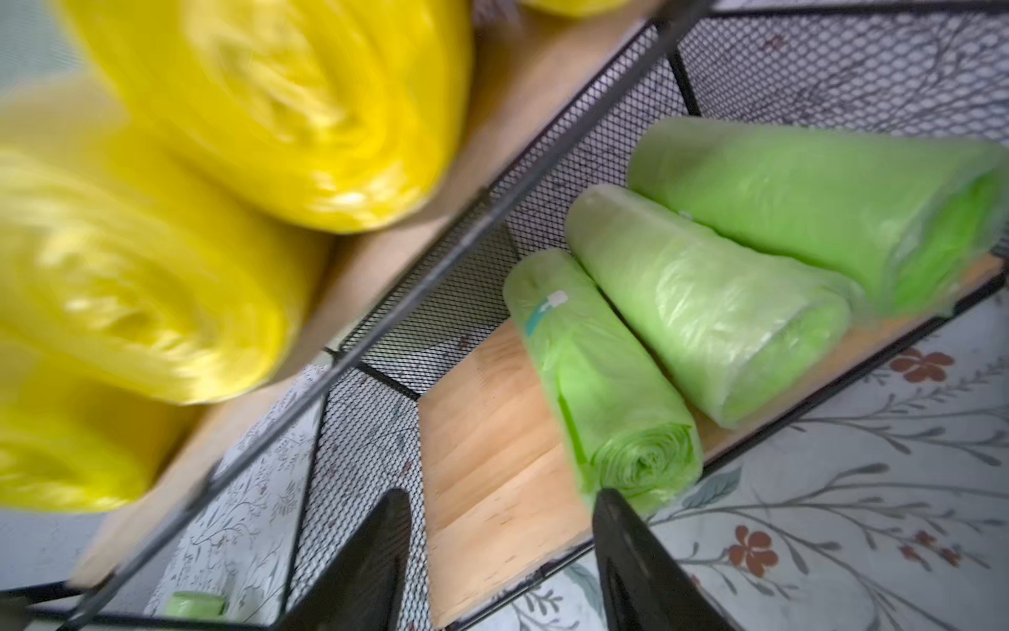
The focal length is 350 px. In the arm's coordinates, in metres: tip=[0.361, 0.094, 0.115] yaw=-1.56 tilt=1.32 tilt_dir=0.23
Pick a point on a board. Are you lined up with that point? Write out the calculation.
Board: at (506, 511)
Going straight down, the gripper lands at: (658, 575)
Error right in the picture ≈ -0.070 m
Error up in the picture ≈ 0.032 m
Picture right, in the arm's axes = (cos(yaw), sin(yaw)) = (cos(-1.56), sin(-1.56)) = (0.011, -1.000)
Picture up, in the arm's axes = (-sin(yaw), cos(yaw)) = (1.000, 0.011)
Move = error right · picture right + error up · picture up = -0.070 · (0.011, -1.000) + 0.032 · (1.000, 0.011) = (0.031, 0.070) m
Goal = tip + move = (0.361, 0.094) + (0.031, 0.070) = (0.392, 0.164) m
Length of the move = √(0.031² + 0.070²) = 0.077 m
Lined up (within 0.02 m)? 0.077 ≥ 0.02, so no
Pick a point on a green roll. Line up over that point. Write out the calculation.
Green roll: at (628, 430)
Going straight down, the gripper lands at: (658, 575)
Error right in the picture ≈ 0.026 m (as if seen from straight overhead; perspective puts the point's pixel left of the landing spot)
Error up in the picture ≈ 0.028 m
Picture right, in the arm's axes = (cos(yaw), sin(yaw)) = (cos(-1.56), sin(-1.56)) = (0.011, -1.000)
Picture up, in the arm's axes = (-sin(yaw), cos(yaw)) = (1.000, 0.011)
Move = error right · picture right + error up · picture up = 0.026 · (0.011, -1.000) + 0.028 · (1.000, 0.011) = (0.028, -0.026) m
Goal = tip + move = (0.361, 0.094) + (0.028, -0.026) = (0.389, 0.068) m
Length of the move = √(0.028² + (-0.026)²) = 0.038 m
Lined up before the move (within 0.02 m)? 0.038 ≥ 0.02, so no
